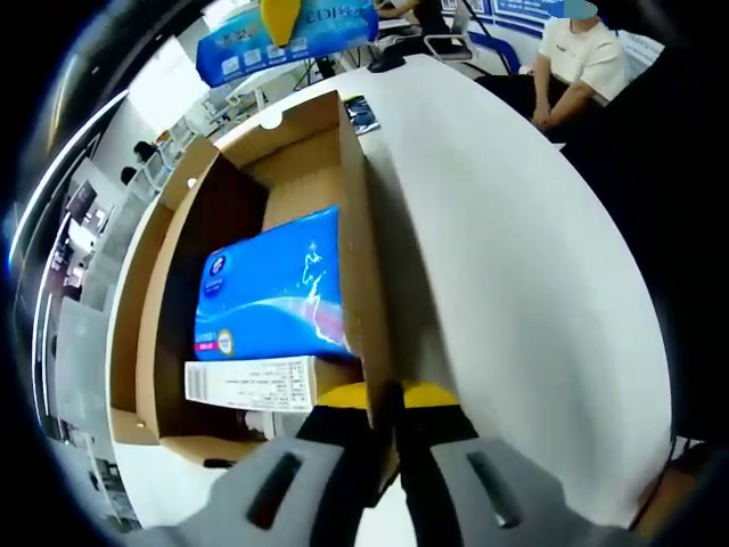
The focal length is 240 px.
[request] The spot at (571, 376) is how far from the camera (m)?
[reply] 0.12 m
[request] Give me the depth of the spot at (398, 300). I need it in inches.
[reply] 7 in
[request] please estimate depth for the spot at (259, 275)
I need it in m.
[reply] 0.14 m
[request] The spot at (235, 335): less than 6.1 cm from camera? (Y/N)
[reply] N
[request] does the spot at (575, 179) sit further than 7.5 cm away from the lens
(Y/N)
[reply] Y
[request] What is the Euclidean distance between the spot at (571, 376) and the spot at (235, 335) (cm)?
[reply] 23 cm
